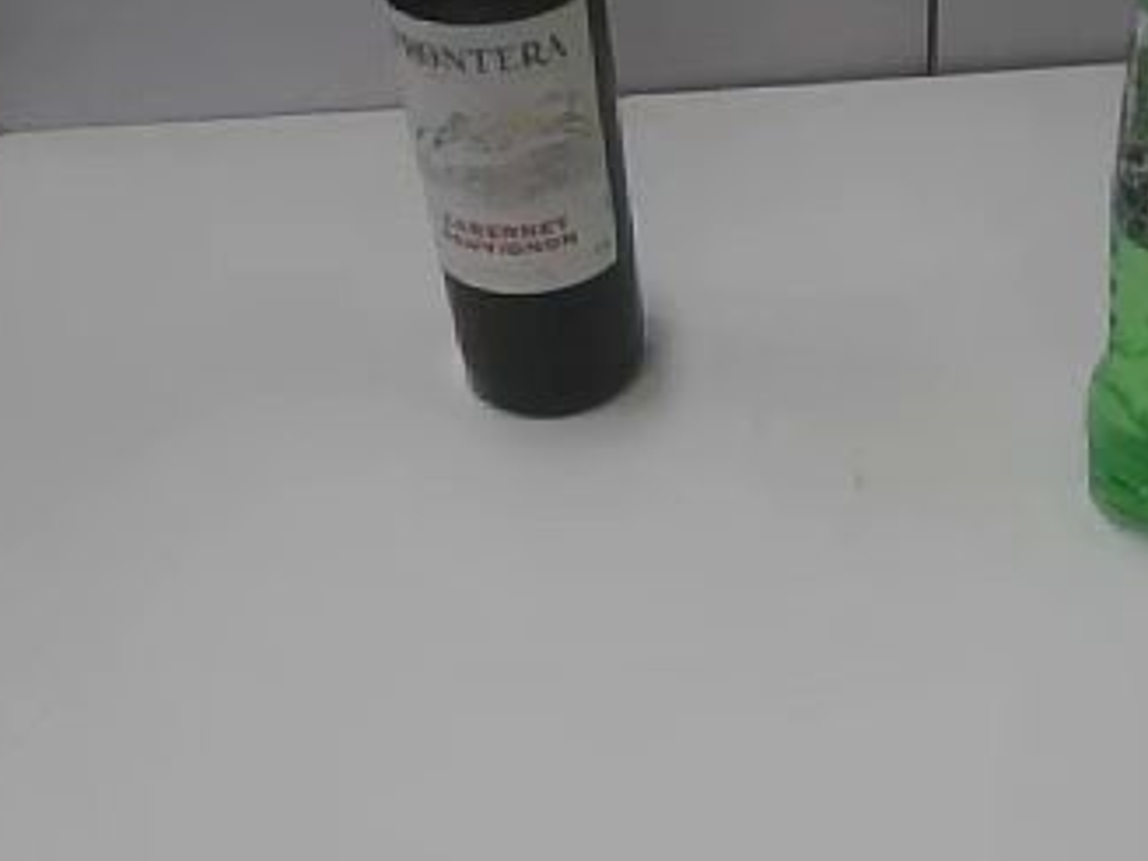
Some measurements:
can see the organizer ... No.
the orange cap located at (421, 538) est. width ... Not in frame.
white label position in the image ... (512, 138)
